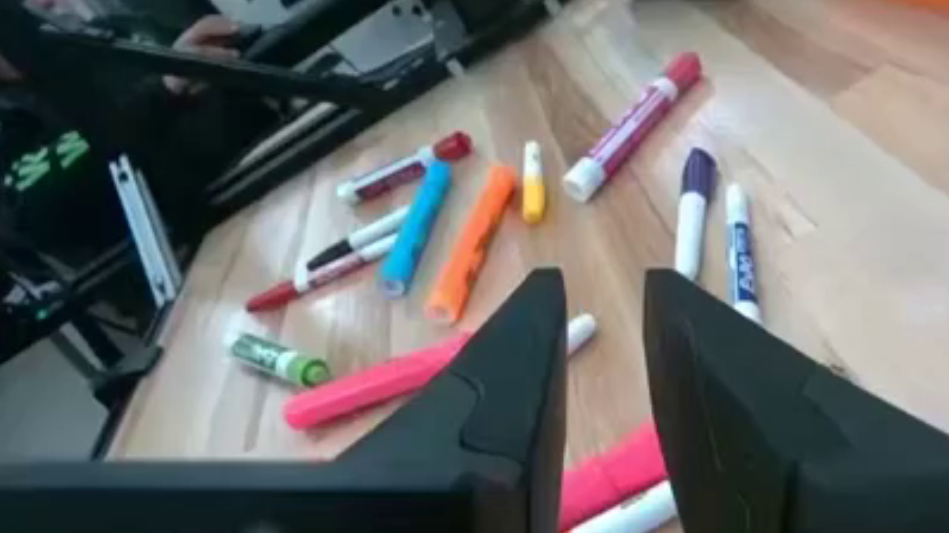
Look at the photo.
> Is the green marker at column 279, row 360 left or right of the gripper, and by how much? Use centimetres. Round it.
Left by 16 cm.
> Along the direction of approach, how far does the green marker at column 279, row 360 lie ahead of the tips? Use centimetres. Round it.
28 cm.
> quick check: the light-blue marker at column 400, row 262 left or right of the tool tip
Left.
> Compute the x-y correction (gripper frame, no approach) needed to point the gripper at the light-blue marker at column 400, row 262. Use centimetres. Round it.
Left by 9 cm, down by 17 cm.
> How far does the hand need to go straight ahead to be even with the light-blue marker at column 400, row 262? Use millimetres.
321 mm.
